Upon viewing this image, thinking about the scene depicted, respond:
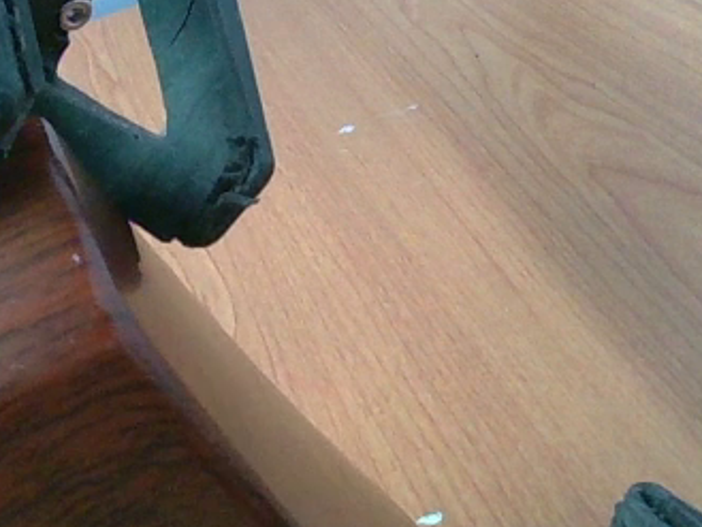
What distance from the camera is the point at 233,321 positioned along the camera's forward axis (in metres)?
0.33

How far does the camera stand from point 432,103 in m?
0.41

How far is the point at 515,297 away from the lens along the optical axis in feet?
1.04

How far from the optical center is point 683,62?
15.71 inches

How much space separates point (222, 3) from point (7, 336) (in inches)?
2.15

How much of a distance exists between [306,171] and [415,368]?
127mm

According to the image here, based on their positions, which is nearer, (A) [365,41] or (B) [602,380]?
(B) [602,380]

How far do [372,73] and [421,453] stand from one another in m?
0.23

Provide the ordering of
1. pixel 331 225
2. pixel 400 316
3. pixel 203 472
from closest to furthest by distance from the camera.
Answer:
pixel 203 472 → pixel 400 316 → pixel 331 225

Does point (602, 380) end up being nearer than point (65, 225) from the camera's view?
No

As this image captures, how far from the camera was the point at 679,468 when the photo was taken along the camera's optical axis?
0.26 m

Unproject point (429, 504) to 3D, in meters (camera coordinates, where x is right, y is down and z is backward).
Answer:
(0.023, 0.074, -0.264)

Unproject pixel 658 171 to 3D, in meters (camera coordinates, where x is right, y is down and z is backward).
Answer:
(0.123, -0.037, -0.351)

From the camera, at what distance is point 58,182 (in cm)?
7.7

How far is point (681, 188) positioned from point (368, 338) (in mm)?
138

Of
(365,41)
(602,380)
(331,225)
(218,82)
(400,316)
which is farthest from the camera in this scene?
(365,41)

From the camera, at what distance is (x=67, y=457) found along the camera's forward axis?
66 mm

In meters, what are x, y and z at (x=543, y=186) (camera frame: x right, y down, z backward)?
(0.079, -0.032, -0.356)

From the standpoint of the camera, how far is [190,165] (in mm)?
100

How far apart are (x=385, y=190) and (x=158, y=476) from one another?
306 mm

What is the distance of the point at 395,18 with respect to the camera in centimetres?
47.5

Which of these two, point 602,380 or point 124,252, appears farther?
point 602,380
